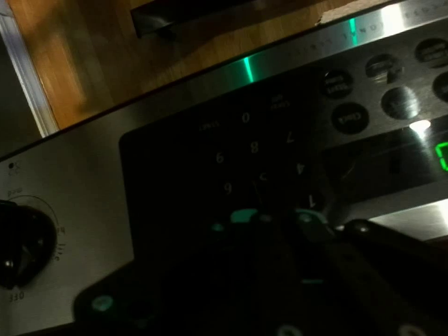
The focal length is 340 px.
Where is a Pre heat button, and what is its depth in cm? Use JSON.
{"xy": [349, 115], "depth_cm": 17.9}
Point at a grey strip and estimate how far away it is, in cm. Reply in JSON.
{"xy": [31, 85], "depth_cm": 104.6}
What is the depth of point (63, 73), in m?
1.075
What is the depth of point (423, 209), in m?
0.158
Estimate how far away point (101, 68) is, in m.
1.058
